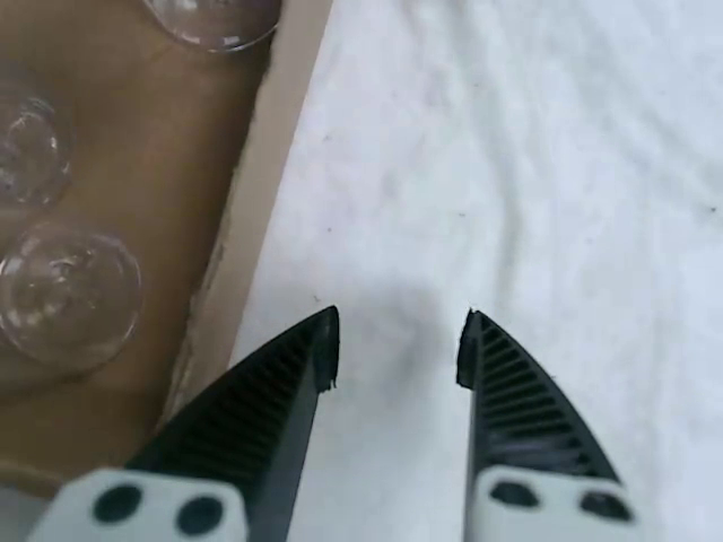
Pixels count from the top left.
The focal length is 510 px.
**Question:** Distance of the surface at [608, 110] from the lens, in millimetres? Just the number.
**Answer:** 146

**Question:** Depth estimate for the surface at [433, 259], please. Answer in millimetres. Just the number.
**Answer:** 144

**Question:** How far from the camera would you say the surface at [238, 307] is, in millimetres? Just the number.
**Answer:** 138

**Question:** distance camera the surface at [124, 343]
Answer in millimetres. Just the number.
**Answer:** 142

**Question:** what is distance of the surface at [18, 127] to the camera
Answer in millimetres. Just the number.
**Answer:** 142

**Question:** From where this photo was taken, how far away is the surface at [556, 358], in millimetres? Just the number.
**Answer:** 141

